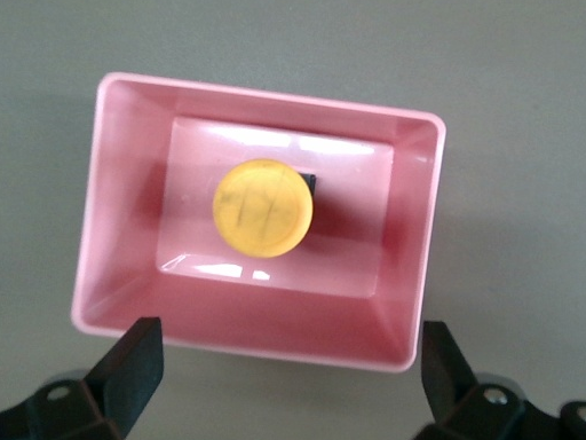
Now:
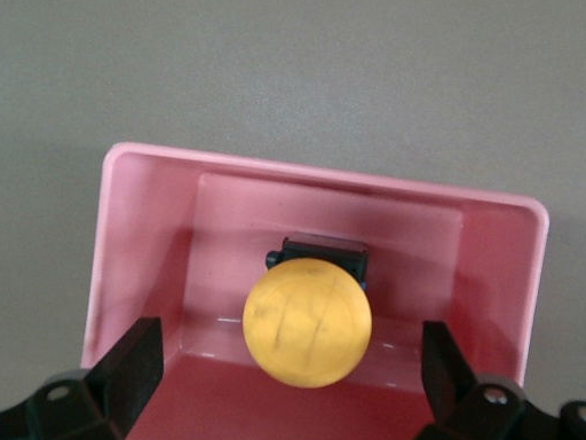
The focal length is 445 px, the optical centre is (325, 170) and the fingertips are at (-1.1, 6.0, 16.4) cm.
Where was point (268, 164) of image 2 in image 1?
[234, 89]
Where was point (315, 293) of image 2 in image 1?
[268, 182]
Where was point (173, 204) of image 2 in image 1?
[152, 138]
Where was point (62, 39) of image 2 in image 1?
[49, 1]
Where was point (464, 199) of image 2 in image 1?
[389, 122]
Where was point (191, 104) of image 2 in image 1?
[166, 59]
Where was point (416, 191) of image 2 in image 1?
[352, 111]
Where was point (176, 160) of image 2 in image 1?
[157, 92]
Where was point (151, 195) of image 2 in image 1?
[135, 123]
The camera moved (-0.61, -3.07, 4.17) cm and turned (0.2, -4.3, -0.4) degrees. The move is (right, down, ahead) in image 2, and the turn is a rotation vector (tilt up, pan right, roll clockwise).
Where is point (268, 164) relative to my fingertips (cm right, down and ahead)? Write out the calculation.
Match in image 1: (234, 89)
Lens distortion: small
Without the rotation = (234, 89) rotated by (-0.2, 4.3, 0.4) degrees = (269, 91)
Shift in y = 91 - 164 = -73 px
Pixels from centre = 91 - 170 = -79 px
Depth = (focal length * move down - pixels from centre * move ahead) / shift = (445 * (-3.07) - (-79) * 4.17) / (-73) = (-1366.15 - (-329.43)) / (-73) = -1036.72 / (-73) = 14.2 cm
Right of the camera = (x - centre x) * depth / focal length = (268 - 325) * 14.2 / 445 = -1.8 cm
Down from the camera = (y - centre y) * depth / focal length = (164 - 170) * 14.2 / 445 = -0.2 cm
Offset = (right, down, depth) - fingertips = (-1.8, -0.2, 14.2) - (-1.1, 6.0, 16.4) = (-0.7, -6.2, -2.2) cm
Between the fingers? no
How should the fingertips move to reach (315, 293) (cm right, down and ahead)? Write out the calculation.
Match in image 1: (268, 182)
Lens distortion: small
Without the rotation = (268, 182) rotated by (-0.2, 4.3, 0.4) degrees = (302, 183)
Shift in y = 183 - 293 = -110 px
Pixels from centre = 183 - 170 = 13 px
Depth = (focal length * move down - pixels from centre * move ahead) / shift = (445 * (-3.07) - 13 * 4.17) / (-110) = (-1366.15 - 54.21) / (-110) = -1420.36 / (-110) = 12.9 cm
Right of the camera = (x - centre x) * depth / focal length = (315 - 325) * 12.9 / 445 = -0.3 cm
Down from the camera = (y - centre y) * depth / focal length = (293 - 170) * 12.9 / 445 = 3.6 cm
Offset = (right, down, depth) - fingertips = (-0.3, 3.6, 12.9) - (-1.1, 6.0, 16.4) = (0.8, -2.4, -3.5) cm
Between the fingers? no
